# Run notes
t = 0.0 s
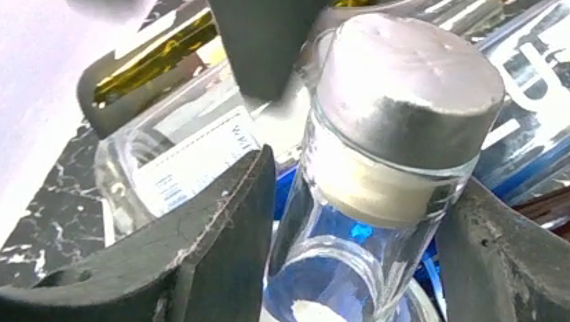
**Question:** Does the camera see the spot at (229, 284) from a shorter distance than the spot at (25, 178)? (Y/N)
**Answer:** Y

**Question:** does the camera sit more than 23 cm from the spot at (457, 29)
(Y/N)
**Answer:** Y

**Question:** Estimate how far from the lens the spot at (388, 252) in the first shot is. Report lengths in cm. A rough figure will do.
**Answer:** 12 cm

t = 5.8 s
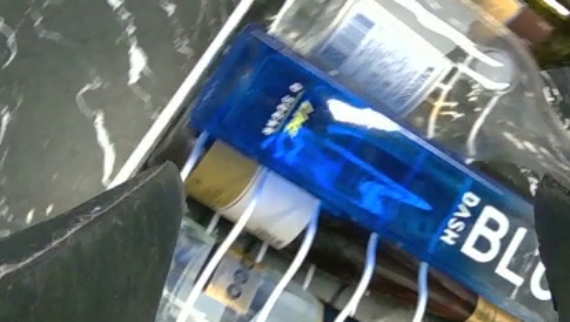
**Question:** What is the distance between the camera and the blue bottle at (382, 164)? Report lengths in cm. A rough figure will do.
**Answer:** 31 cm

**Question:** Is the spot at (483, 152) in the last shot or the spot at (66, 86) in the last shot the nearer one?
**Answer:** The spot at (483, 152) in the last shot

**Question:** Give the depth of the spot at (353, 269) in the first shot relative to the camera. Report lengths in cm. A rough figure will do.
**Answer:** 13 cm

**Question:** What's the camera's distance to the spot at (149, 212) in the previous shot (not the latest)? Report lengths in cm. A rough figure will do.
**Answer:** 31 cm

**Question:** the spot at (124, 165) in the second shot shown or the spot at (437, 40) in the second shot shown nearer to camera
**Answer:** The spot at (437, 40) in the second shot shown

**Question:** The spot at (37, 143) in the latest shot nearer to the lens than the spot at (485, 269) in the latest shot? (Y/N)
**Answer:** N

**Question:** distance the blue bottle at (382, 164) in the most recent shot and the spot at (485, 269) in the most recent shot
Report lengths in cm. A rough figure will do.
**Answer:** 9 cm

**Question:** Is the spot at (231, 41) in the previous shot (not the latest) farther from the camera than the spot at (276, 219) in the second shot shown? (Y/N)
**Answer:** N

